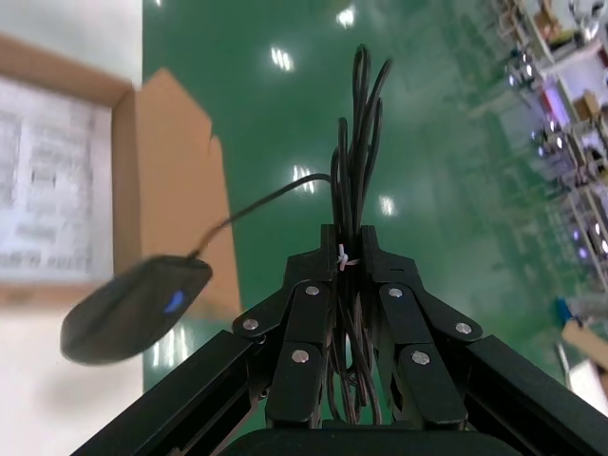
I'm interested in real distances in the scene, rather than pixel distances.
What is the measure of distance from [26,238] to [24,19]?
23.9 cm

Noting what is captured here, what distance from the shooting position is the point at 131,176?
425mm

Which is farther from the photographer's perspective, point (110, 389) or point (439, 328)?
point (110, 389)

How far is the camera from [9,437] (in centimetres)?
31.6

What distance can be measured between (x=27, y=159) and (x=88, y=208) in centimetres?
6.7

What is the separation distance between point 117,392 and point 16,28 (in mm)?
372

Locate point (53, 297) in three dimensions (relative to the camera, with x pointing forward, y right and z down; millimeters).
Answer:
(364, -215, 60)

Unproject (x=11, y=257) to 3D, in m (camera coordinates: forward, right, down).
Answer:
(0.356, -0.244, 0.025)

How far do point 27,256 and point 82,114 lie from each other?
0.526 ft

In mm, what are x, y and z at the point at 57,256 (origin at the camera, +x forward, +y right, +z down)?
(378, -219, 25)

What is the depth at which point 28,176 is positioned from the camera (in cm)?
38.6

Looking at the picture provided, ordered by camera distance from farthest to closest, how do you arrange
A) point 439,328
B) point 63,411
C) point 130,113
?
point 130,113
point 63,411
point 439,328

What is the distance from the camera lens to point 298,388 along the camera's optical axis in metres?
0.082

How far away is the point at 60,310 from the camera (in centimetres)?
36.4

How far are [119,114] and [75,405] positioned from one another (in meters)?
0.290

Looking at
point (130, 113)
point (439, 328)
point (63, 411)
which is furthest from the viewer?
point (130, 113)

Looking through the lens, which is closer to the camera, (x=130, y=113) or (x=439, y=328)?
(x=439, y=328)

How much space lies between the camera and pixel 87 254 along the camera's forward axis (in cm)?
39.5

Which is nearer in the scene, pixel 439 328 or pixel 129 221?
pixel 439 328

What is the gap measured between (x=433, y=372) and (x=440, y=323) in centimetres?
1.8

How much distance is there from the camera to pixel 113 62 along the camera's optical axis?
19.21 inches

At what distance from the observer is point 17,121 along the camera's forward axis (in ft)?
1.302

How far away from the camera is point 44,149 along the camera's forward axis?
0.403m
